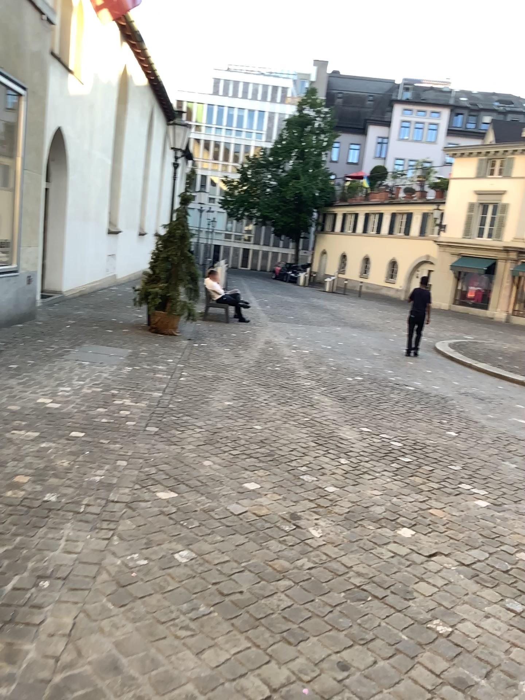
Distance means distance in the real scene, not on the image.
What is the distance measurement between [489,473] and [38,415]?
12.1 ft

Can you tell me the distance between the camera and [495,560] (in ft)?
10.1

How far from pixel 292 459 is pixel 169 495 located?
4.00ft

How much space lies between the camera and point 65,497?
129 inches

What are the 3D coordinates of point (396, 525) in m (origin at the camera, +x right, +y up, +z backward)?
(0.79, -1.07, -3.42)

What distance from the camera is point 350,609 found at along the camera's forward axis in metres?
2.48

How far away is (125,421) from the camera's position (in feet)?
16.2

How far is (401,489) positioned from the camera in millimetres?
4027

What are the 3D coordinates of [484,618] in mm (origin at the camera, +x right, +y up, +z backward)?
(964, -1194, -2521)

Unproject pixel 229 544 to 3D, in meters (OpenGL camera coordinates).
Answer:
(-0.16, -1.02, -2.95)

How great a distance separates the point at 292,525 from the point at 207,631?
3.72ft

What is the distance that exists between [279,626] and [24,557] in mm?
1179

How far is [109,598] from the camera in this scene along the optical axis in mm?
2348

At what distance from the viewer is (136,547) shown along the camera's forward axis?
2811 mm

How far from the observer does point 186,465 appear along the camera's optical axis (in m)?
4.07

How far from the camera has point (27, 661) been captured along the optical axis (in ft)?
6.40
